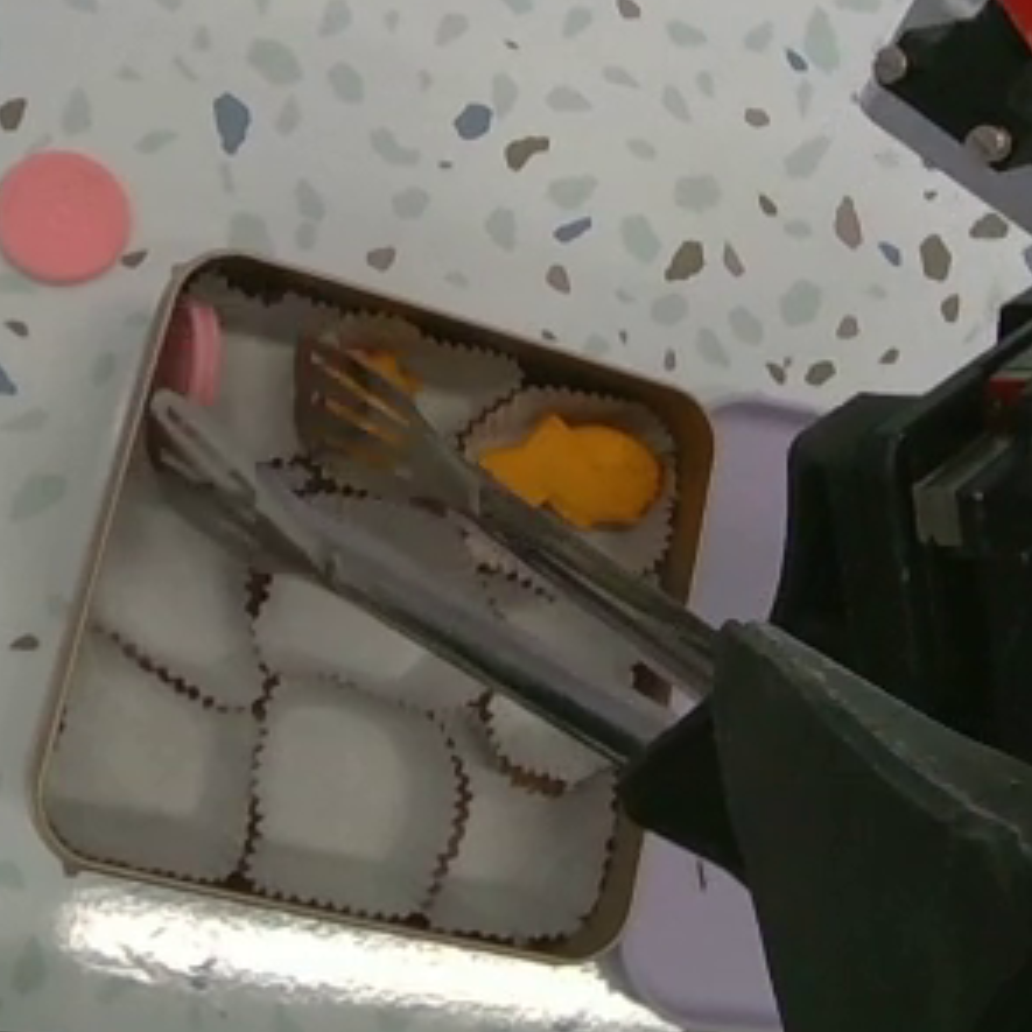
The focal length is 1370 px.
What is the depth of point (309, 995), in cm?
43.7
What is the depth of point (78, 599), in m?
0.405
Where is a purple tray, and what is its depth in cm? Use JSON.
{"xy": [690, 956], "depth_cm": 46.9}
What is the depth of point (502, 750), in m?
0.439
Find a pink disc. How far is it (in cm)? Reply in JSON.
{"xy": [61, 215], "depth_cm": 45.1}
